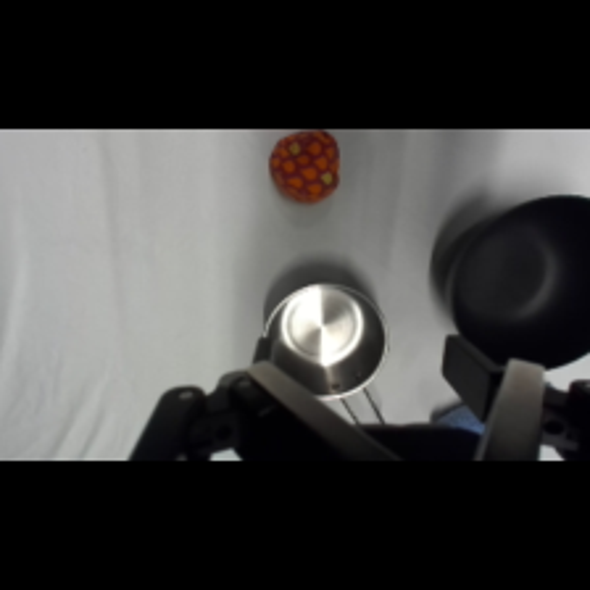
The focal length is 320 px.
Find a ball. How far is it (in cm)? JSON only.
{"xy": [304, 164], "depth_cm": 28.7}
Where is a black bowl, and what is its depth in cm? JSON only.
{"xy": [520, 283], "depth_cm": 35.8}
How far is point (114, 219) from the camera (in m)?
0.348
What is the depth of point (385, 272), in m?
0.362
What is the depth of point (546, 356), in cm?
33.6
